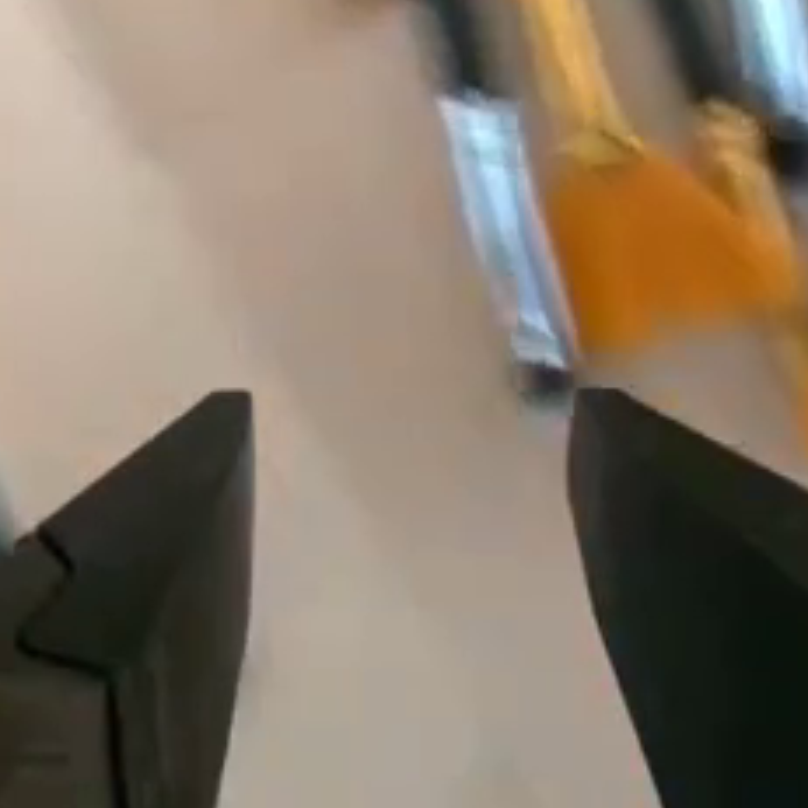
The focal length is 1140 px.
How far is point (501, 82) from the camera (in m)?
0.128
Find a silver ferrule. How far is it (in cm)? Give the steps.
Position in the image: (484, 117)
Endpoints: (473, 97), (544, 371)
Size in pixels = √((544 − 473)² + (371 − 97)²) = 283 px
Physical size ≈ 3.3 cm
Depth = focal length × physical size ÷ size in pixels = 1140 × 3.3 ÷ 283 = 13.3 cm
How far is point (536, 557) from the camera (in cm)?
13.7
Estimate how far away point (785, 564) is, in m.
0.069
